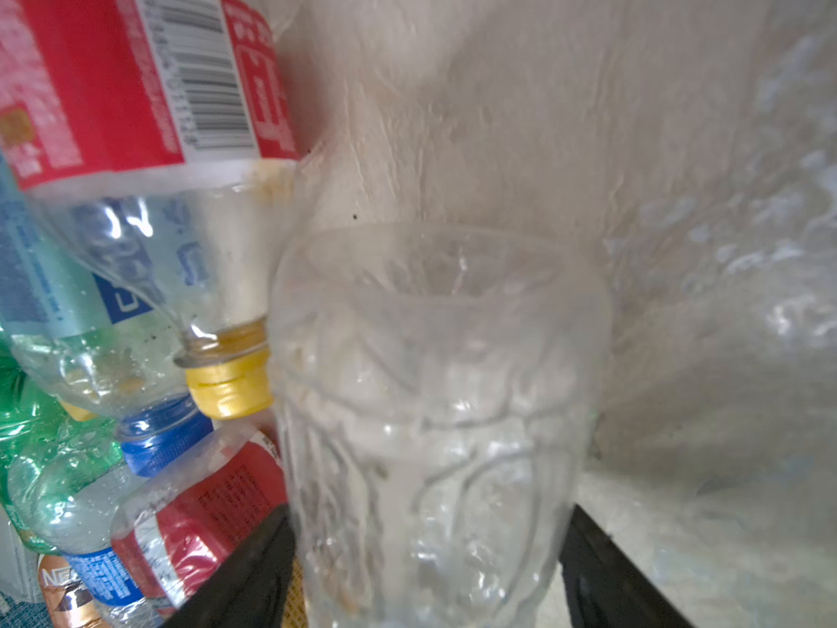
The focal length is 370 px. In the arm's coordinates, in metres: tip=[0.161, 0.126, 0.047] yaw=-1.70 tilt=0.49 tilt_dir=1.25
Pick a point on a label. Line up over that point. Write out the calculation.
Label: pixel (184, 57)
Spot straight below the gripper: (471, 443)
Gap right in the image ≈ -0.048 m
Gap up in the image ≈ 0.101 m
Image right, in the arm's axes = (cos(yaw), sin(yaw)) = (cos(-1.70), sin(-1.70)) = (-0.129, -0.992)
Image up, in the arm's axes = (-sin(yaw), cos(yaw)) = (0.992, -0.129)
Move = gap right × image right + gap up × image up = -0.048 × (-0.129, -0.992) + 0.101 × (0.992, -0.129) = (0.106, 0.035) m
New position = tip + move = (0.161, 0.126) + (0.106, 0.035) = (0.267, 0.161) m
Distance to move = √(0.106² + 0.035²) = 0.112 m
Already lined up (within 0.02 m)? 0.112 ≥ 0.02, so no
